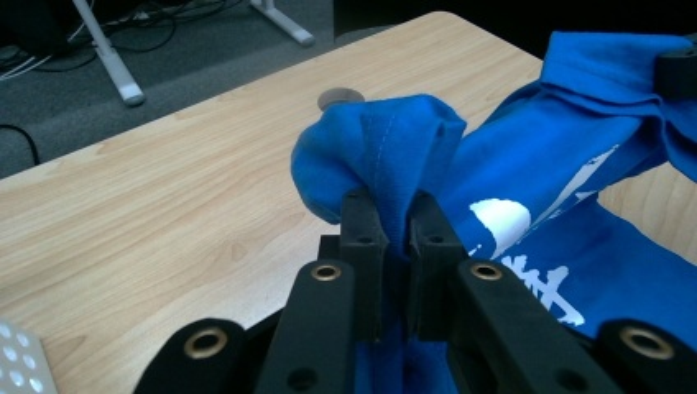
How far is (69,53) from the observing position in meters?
1.472

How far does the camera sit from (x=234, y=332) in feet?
0.201

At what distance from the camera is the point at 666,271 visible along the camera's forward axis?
0.252 metres

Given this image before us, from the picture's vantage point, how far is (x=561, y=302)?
0.782ft

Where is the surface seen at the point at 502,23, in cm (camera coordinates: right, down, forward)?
(25.3, -28.7, 58.5)

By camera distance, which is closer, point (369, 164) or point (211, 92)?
point (369, 164)

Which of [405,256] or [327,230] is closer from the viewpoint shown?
[405,256]

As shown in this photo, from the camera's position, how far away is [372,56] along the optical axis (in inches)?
16.82

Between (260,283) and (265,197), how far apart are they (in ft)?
0.246

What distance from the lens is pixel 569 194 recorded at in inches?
5.72

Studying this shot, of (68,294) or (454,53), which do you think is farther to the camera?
(454,53)

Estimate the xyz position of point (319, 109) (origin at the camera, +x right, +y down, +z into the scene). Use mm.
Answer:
(-30, -90, 364)

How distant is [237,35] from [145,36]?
0.403 metres

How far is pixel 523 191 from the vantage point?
0.412 ft

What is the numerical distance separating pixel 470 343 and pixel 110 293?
0.837 ft

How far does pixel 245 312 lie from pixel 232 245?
0.177ft

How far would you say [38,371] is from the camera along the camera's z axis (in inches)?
7.72

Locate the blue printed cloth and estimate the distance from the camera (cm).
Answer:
(544,215), 13.2 cm
